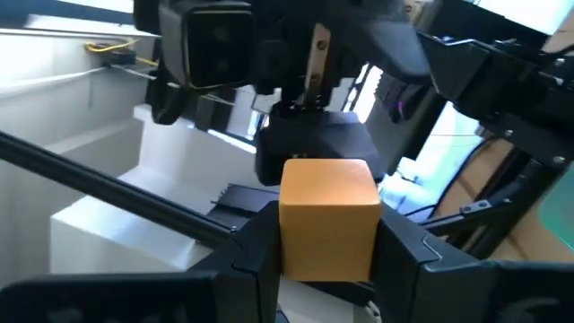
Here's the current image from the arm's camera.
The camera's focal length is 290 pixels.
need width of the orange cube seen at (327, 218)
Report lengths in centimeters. Just about 2.9 centimeters.
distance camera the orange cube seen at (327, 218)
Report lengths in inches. Looks like 3.3 inches.
